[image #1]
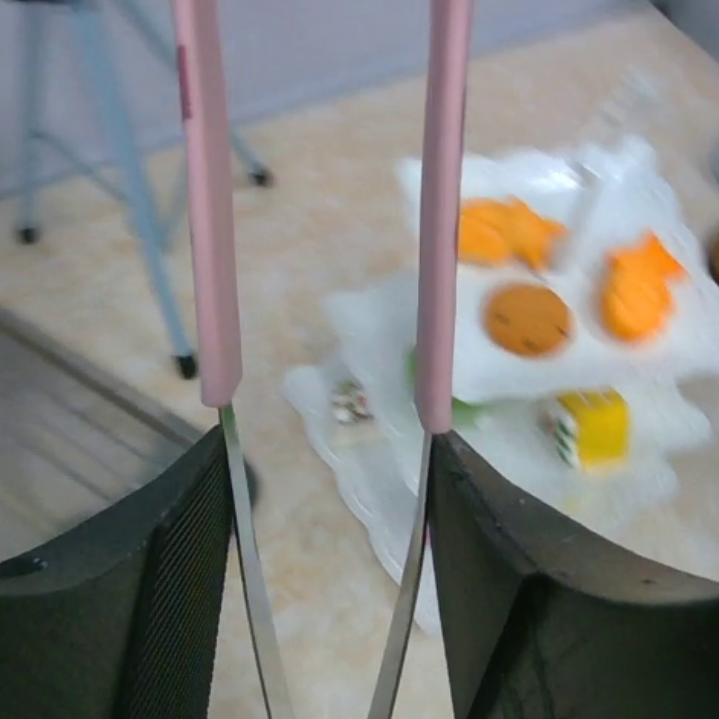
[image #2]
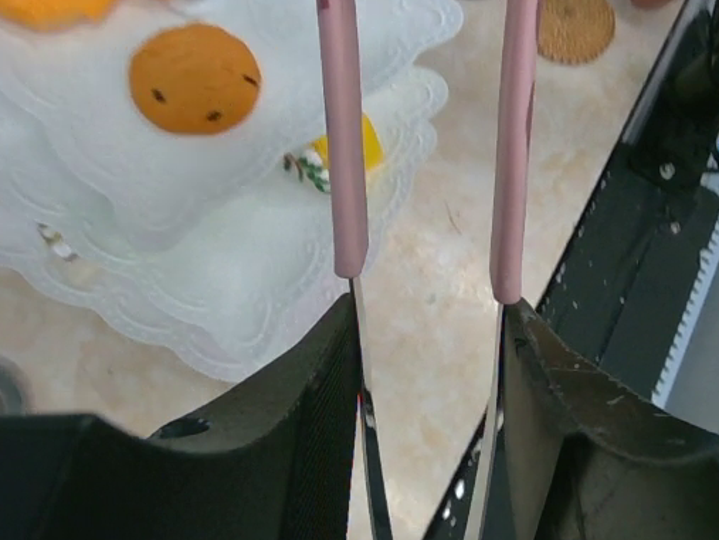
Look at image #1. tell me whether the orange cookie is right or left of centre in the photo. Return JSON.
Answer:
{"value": "right"}
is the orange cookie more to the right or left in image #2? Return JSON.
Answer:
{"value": "left"}
